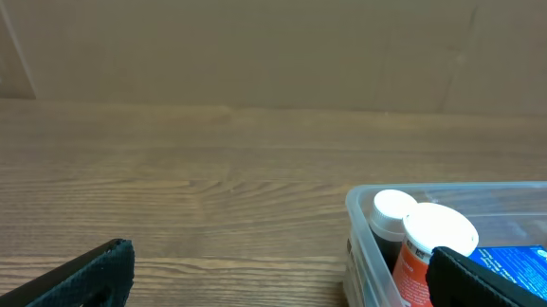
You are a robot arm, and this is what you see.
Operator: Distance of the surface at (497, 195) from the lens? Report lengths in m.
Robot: 0.259 m
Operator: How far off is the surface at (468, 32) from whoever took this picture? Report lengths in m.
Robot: 0.553 m
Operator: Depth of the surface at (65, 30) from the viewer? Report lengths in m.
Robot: 0.543 m
